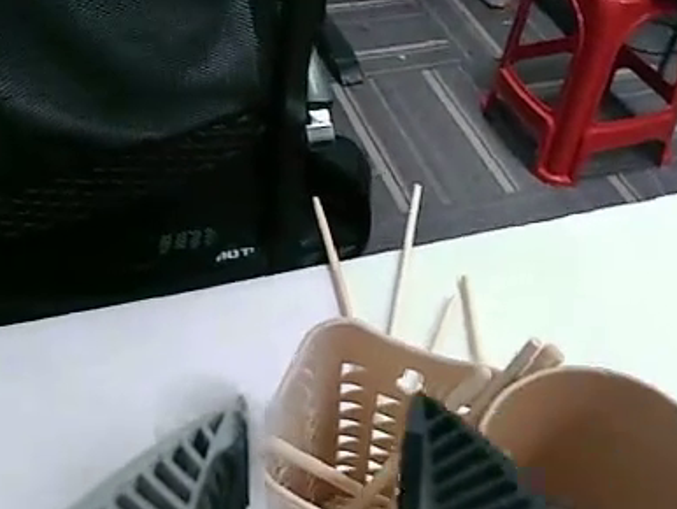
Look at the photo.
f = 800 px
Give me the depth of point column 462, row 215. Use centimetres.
148.1 cm
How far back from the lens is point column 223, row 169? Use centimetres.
76.4 cm
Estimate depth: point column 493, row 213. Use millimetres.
1493 mm
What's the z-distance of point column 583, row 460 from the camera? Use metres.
0.292 m
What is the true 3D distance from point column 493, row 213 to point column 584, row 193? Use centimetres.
19.3 cm
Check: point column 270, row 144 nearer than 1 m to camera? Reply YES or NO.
YES
